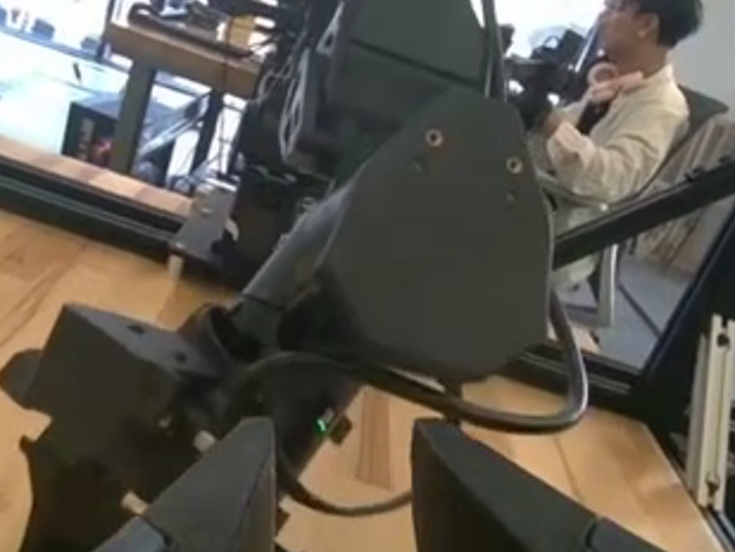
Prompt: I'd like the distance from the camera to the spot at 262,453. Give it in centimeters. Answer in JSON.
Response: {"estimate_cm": 8.9}

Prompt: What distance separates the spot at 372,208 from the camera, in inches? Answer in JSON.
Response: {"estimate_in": 8.1}

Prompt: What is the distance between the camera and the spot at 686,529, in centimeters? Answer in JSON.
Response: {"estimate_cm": 53.0}

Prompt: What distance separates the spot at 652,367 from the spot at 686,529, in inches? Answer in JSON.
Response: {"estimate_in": 6.4}

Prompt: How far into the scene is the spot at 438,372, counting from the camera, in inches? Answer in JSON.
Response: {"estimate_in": 8.0}

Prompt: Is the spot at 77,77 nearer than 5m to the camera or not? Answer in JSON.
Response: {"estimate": true}

